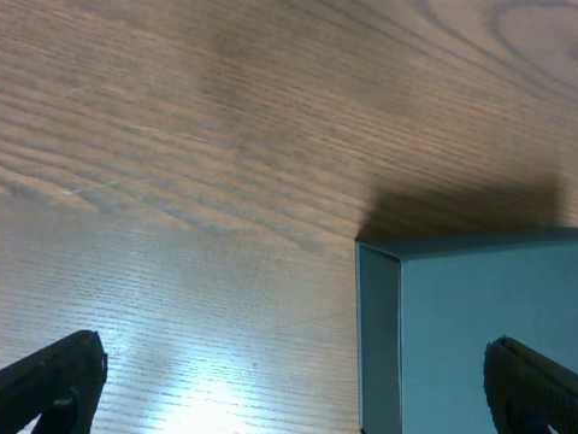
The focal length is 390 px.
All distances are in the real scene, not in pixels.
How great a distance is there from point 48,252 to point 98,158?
3.12 inches

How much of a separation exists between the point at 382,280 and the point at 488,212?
0.507 ft

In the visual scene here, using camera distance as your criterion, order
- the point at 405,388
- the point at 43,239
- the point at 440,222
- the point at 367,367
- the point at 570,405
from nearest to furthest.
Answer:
the point at 570,405, the point at 405,388, the point at 43,239, the point at 367,367, the point at 440,222

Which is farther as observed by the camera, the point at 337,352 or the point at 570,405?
the point at 337,352

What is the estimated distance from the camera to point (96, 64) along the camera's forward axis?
29.3cm

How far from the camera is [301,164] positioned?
33.1cm

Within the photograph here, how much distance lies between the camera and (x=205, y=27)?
0.307 m

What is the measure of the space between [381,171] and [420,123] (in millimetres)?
58

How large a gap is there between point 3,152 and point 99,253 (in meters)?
0.098

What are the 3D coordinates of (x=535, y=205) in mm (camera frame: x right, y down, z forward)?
(247, -12, 385)

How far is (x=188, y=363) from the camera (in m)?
0.322

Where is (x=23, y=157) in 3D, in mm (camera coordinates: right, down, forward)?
(-193, -43, 287)

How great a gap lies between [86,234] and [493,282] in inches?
12.07

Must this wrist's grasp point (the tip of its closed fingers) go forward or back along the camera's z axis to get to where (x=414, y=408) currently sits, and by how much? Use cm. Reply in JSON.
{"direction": "forward", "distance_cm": 18.0}

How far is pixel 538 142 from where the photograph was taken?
14.98 inches

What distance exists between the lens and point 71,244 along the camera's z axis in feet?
0.976

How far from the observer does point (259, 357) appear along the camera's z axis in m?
0.335

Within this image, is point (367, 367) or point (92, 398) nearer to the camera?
point (92, 398)

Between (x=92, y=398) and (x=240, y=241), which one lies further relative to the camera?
(x=240, y=241)

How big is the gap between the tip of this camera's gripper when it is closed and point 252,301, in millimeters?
240

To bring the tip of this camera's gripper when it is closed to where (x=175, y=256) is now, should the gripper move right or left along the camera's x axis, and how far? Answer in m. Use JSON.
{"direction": "left", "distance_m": 0.092}

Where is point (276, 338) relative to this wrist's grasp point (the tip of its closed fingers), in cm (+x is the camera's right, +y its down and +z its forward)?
(-1.2, 7.0, 24.2)

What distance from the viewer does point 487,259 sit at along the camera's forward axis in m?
0.280

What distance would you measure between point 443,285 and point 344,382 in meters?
0.142

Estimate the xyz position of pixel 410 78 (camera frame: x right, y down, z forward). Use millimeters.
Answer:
(108, -123, 347)

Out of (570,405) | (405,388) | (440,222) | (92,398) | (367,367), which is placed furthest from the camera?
(440,222)

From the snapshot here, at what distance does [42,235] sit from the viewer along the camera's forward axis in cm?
29.3
